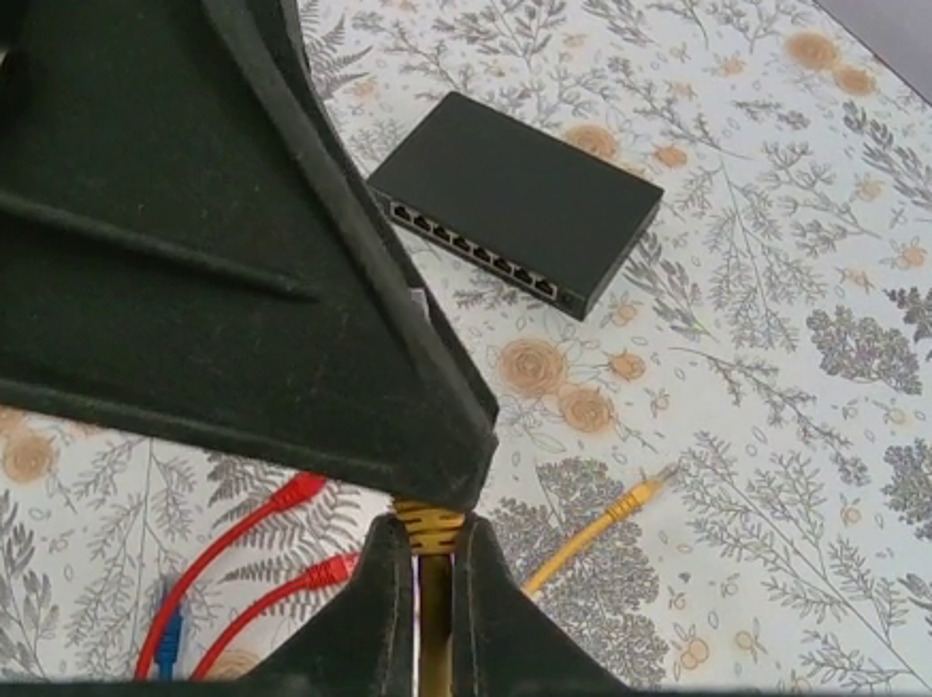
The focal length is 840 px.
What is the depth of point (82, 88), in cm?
10.7
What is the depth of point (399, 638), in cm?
9.2
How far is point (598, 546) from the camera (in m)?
0.44
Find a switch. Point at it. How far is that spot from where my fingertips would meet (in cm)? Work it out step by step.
Where the fingertips would meet: at (438, 537), depth ~ 14.9 cm
Switch: at (515, 231), depth ~ 50.0 cm
Forward = object depth - fingertip depth = 50.0 - 14.9 = 35.1 cm
Right of the fingertips ~ 4.2 cm
Down from the fingertips ~ -13.7 cm
Total distance = sqrt(forward**2 + right**2 + down**2) = sqrt(35.1**2 + 4.2**2 + (-13.7)**2) = 37.9 cm
